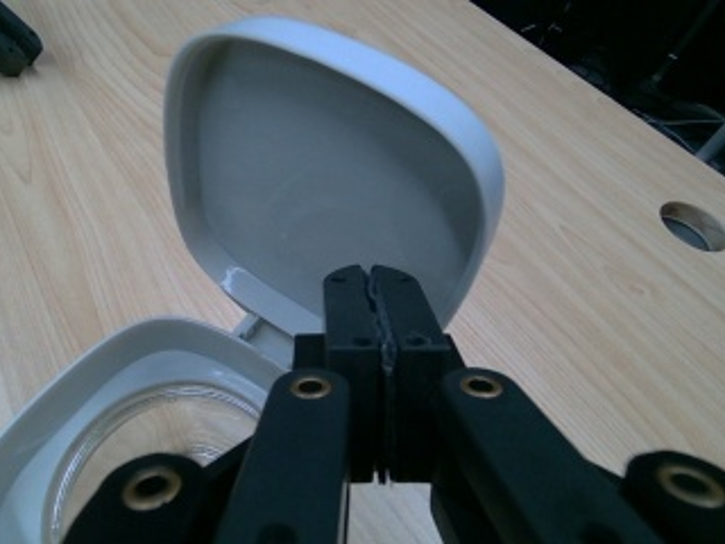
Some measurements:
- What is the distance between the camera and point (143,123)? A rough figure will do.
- 33 centimeters
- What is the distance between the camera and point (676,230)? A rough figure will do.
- 38 centimeters
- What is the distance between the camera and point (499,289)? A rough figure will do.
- 30 centimeters
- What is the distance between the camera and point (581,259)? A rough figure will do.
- 33 centimeters
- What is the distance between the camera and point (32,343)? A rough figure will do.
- 22 centimeters
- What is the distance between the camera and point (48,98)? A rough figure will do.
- 33 centimeters
